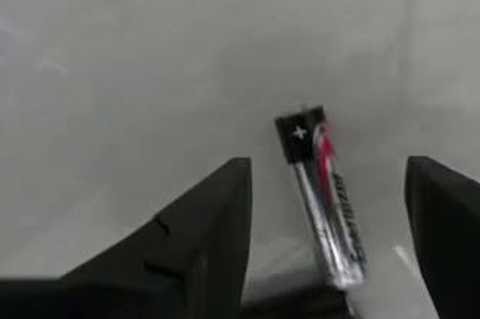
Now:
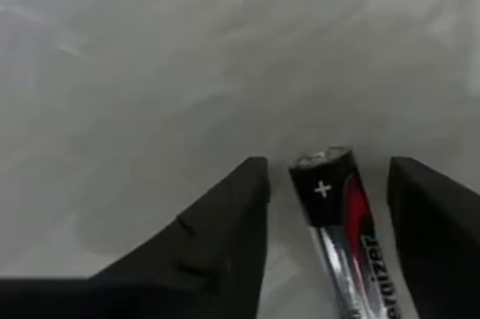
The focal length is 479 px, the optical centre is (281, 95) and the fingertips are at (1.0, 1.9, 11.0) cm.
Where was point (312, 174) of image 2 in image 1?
[291, 121]
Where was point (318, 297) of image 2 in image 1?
[294, 241]
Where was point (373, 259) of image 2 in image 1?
[337, 189]
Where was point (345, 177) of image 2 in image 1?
[315, 124]
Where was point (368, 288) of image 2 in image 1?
[333, 213]
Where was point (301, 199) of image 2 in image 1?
[283, 145]
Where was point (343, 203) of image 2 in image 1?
[314, 145]
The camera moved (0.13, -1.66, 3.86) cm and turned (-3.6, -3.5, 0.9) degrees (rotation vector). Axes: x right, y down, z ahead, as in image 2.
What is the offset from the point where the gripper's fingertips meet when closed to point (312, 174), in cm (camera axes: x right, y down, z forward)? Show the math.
In image 1: (291, 121)
Lens distortion: small
Corrected for the turn = (291, 121) rotated by (3.6, 3.5, -0.9) degrees = (320, 91)
Parallax in y = 91 - 174 = -83 px
Pixels from centre = 91 - 95 = -4 px
Depth = (focal length * move down - pixels from centre * move ahead) / parallax = (479 * (-1.66) - (-4) * 3.86) / (-83) = (-795.14 - (-15.44)) / (-83) = -779.7 / (-83) = 9.4 cm
Right of the camera = (x - centre x) * depth / focal length = (312 - 281) * 9.4 / 479 = 0.6 cm
Down from the camera = (y - centre y) * depth / focal length = (174 - 95) * 9.4 / 479 = 1.6 cm
From the fingertips = (right, down, depth) - fingertips = (0.6, 1.6, 9.4) - (1.0, 1.9, 11.0) = (-0.4, -0.3, -1.6) cm
Would the fingertips close on that exact spot? yes
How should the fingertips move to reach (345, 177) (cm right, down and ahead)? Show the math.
In image 1: (315, 124)
Lens distortion: small
Corrected for the turn = (315, 124) rotated by (3.6, 3.5, -0.9) degrees = (345, 93)
Parallax in y = 93 - 177 = -84 px
Pixels from centre = 93 - 95 = -2 px
Depth = (focal length * move down - pixels from centre * move ahead) / parallax = (479 * (-1.66) - (-2) * 3.86) / (-84) = (-795.14 - (-7.72)) / (-84) = -787.42 / (-84) = 9.4 cm
Right of the camera = (x - centre x) * depth / focal length = (345 - 281) * 9.4 / 479 = 1.3 cm
Down from the camera = (y - centre y) * depth / focal length = (177 - 95) * 9.4 / 479 = 1.6 cm
From the fingertips = (right, down, depth) - fingertips = (1.3, 1.6, 9.4) - (1.0, 1.9, 11.0) = (0.3, -0.3, -1.6) cm
Would the fingertips close on that exact spot? yes
